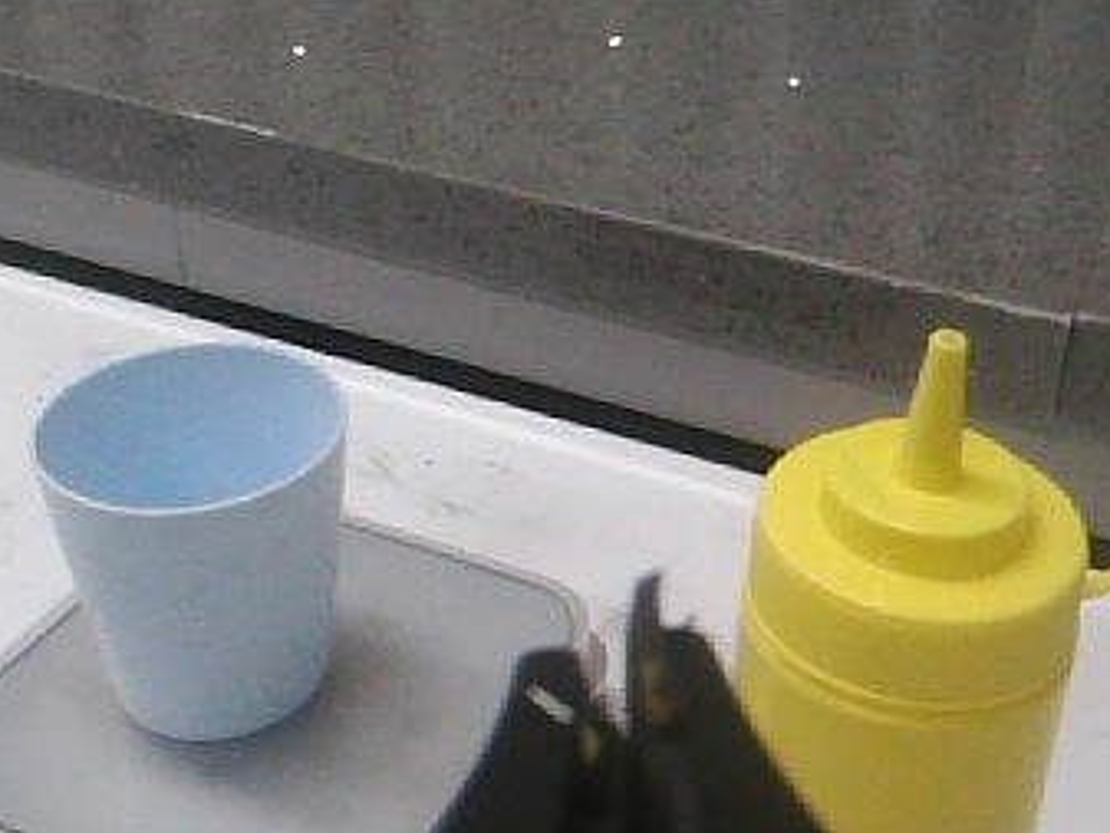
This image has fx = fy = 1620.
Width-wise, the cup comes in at 66 mm.
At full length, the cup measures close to 103 mm.
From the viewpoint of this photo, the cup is 377 mm away.
